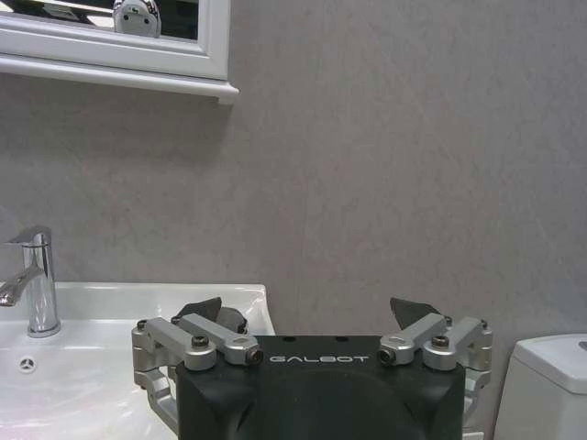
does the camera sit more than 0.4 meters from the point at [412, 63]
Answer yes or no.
yes
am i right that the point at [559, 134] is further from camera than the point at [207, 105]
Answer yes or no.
yes
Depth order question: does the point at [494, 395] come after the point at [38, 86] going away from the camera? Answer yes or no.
yes
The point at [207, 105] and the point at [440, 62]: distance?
Straight line: 0.508 meters.
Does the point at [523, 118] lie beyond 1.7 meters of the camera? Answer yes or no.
no
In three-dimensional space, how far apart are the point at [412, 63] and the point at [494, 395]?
Roughly 0.909 meters in a straight line.
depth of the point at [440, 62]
0.765 meters, roughly.
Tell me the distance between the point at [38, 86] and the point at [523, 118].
Estimated: 1.023 meters.
